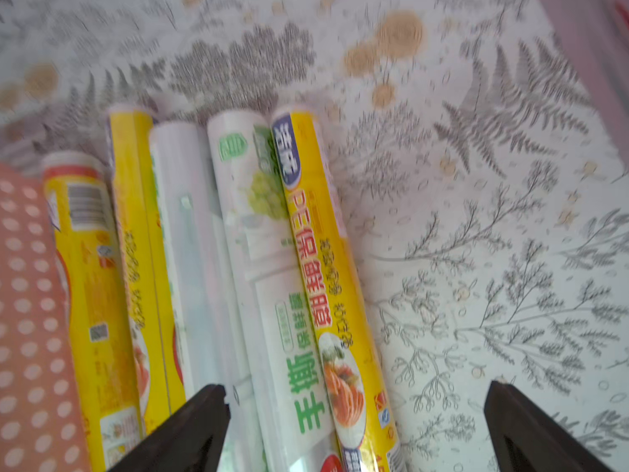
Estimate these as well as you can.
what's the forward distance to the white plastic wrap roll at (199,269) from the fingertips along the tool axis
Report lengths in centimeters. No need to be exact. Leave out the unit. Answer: 11
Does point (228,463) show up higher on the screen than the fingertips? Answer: no
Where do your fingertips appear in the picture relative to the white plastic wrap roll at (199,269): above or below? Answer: below
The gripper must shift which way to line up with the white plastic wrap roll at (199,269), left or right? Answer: left
